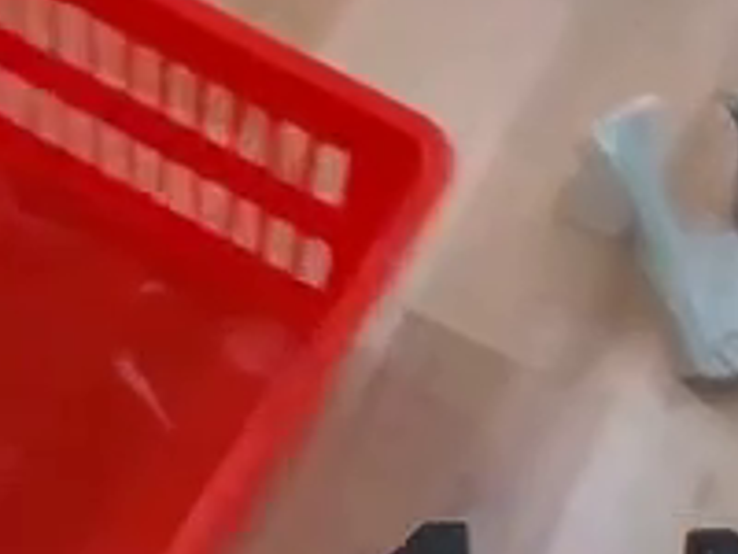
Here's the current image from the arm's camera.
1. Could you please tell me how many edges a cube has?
A cube has 12 edges.
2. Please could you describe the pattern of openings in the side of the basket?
Two rows of small rectangular slots
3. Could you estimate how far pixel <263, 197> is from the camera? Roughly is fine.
Depth: 22 cm.
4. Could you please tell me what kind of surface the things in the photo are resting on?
A light, wood-look surface
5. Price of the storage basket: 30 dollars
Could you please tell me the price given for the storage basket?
The storage basket is priced at 30 dollars.
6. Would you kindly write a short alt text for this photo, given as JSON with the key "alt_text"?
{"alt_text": "A slightly blurry view from above of a red plastic basket beside a pale blue-grey object"}
